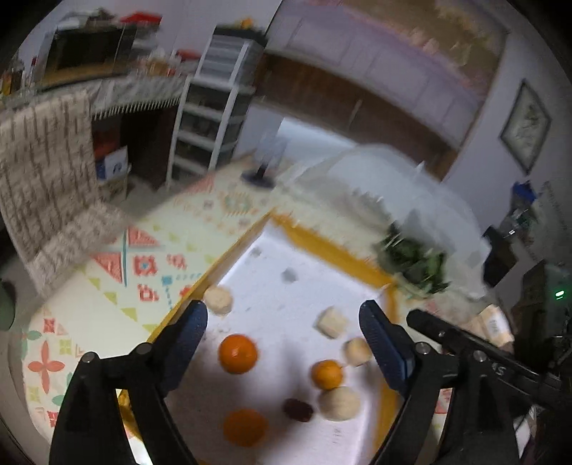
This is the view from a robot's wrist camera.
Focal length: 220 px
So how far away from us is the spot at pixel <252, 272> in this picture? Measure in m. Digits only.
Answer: 0.278
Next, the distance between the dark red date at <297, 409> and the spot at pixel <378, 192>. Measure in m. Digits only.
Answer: 0.557
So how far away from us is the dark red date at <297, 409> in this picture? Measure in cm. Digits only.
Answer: 15.4
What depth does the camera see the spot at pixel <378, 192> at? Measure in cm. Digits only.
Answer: 56.0
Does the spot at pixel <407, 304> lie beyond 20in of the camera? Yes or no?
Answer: No.
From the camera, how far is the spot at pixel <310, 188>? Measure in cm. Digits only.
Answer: 49.5
